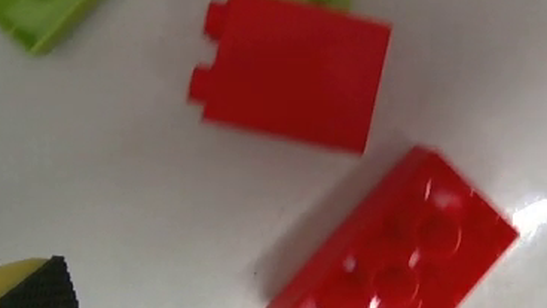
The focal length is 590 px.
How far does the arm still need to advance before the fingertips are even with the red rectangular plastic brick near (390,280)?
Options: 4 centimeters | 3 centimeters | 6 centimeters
4 centimeters
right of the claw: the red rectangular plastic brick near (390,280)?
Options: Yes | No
Yes
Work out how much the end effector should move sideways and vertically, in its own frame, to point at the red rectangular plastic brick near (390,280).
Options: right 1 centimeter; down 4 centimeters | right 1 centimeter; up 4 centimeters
right 1 centimeter; down 4 centimeters
